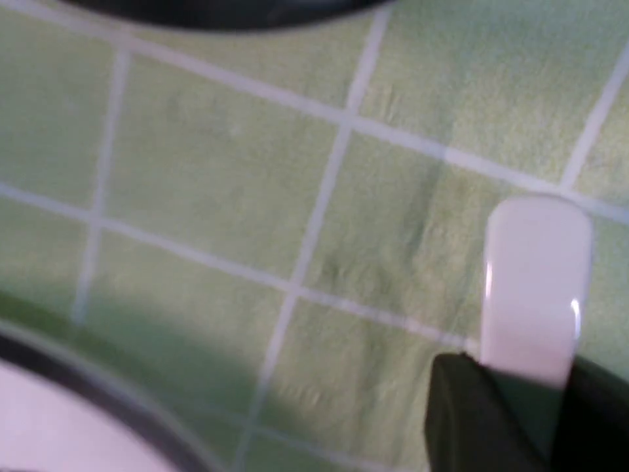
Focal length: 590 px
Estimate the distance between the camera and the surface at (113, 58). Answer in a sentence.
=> From where the picture was taken, the surface at (113, 58) is about 12.4 cm away.
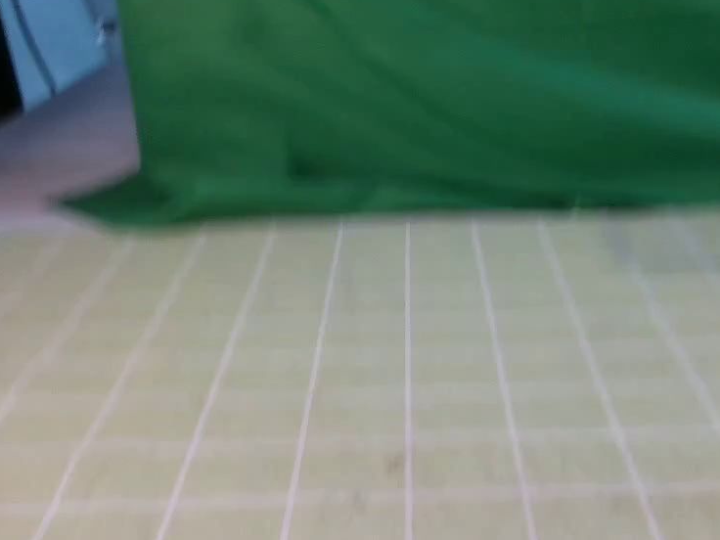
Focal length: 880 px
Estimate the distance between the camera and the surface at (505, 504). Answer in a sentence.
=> From where the picture was taken, the surface at (505, 504) is about 37.9 cm away.
